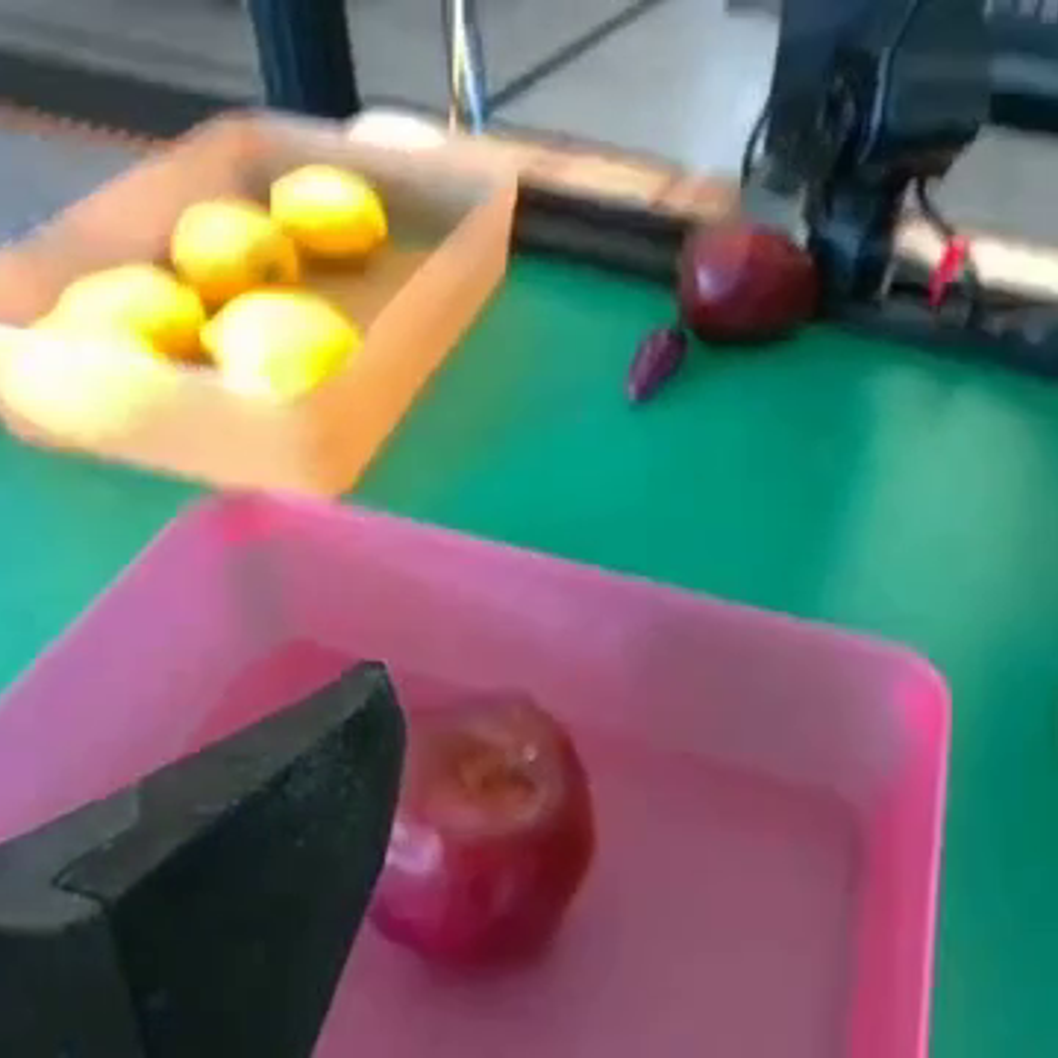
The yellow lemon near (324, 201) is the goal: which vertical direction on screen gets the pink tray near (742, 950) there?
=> Up.
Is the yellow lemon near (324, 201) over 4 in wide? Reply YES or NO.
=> NO.
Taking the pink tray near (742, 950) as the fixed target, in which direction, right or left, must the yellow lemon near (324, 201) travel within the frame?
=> Right.
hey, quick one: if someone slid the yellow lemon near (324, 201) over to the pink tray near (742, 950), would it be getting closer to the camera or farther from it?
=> Closer.
